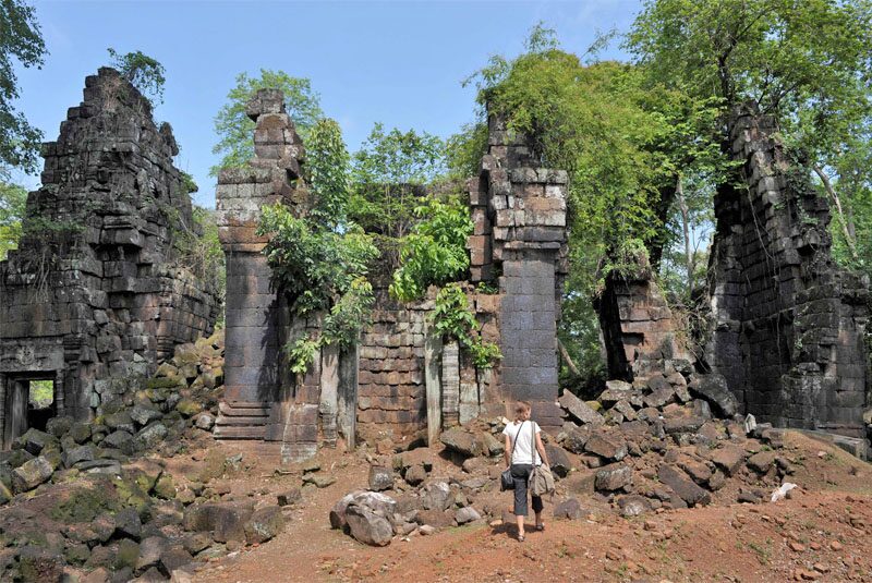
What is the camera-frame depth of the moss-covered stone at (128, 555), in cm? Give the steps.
Opposite edges: (126, 538), (126, 567)
True size parallel to the image plane: about 34.2 cm
Apparent size = 567 - 538 = 29 px
Focal length: about 640 px
Depth = focal length * true size / apparent size = 640 * 34.2 / 29 = 754.8 cm
